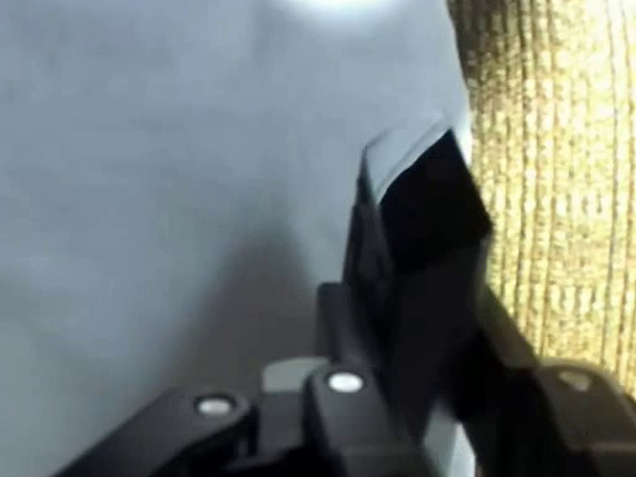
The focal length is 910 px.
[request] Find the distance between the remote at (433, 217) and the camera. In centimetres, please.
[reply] 14.7 cm
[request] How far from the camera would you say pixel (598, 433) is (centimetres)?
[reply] 11.8 cm
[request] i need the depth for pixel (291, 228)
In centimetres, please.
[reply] 20.8 cm
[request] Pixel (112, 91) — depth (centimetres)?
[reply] 20.5 cm
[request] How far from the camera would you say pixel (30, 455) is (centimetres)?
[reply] 20.3 cm
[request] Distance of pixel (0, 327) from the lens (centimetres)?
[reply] 19.9 cm
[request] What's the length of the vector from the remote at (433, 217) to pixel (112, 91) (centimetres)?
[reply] 9.2 cm
